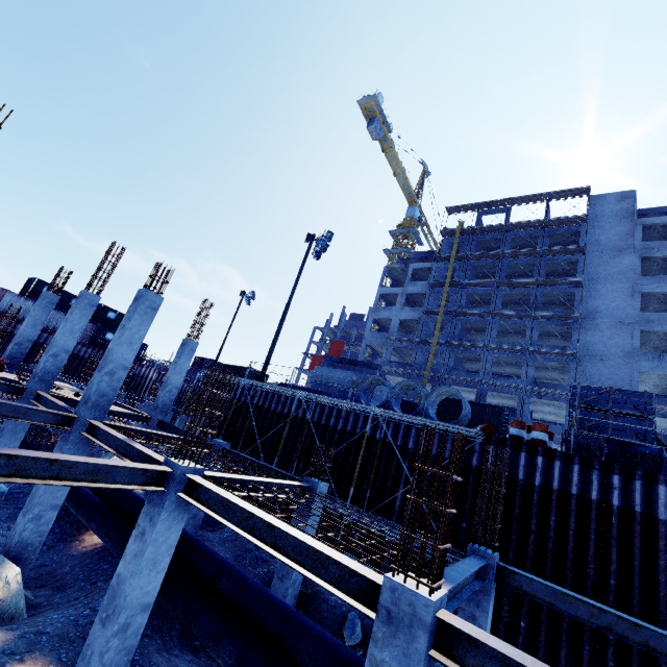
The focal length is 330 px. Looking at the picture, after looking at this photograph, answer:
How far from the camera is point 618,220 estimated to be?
3581 centimetres

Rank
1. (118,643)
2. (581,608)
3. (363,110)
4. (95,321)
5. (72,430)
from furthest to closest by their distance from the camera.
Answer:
(363,110), (95,321), (72,430), (581,608), (118,643)

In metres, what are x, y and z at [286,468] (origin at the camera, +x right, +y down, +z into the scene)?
(-2.33, 6.65, 16.42)

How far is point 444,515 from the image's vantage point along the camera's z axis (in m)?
3.98

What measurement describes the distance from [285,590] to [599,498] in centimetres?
987

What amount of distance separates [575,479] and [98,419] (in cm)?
1480

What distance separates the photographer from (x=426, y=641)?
353 centimetres

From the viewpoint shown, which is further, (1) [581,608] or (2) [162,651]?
(2) [162,651]

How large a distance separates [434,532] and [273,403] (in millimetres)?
9988

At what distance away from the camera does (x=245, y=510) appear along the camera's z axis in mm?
5492

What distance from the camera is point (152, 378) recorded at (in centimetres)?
4034

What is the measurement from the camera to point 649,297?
1308 inches

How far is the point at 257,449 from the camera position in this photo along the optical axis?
17688 mm

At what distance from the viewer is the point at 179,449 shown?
6859 mm

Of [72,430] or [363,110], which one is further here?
[363,110]

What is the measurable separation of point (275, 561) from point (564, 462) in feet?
34.9

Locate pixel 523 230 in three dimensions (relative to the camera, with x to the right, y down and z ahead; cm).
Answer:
(2319, -1251, 4066)

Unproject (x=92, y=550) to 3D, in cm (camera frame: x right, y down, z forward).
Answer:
(-817, 736, 1129)

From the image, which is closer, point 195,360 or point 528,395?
point 528,395

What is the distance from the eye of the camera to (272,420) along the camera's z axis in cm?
1816

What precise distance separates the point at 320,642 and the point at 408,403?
41.3 ft

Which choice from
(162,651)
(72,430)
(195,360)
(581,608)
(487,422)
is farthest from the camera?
(195,360)

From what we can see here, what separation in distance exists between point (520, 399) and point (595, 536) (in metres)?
26.1
